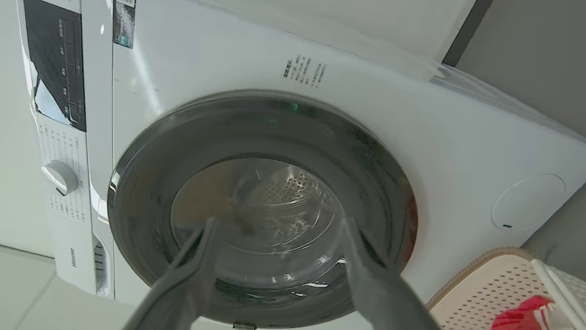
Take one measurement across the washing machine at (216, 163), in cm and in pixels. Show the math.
Physical size: about 82.8 cm
Opposite edges: (33, 126), (536, 228)
Apparent size = sqrt((536 - 33)^2 + (228 - 126)^2) = 513 px
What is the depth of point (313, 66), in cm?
36.7
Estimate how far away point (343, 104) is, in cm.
39.3
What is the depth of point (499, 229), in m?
0.512
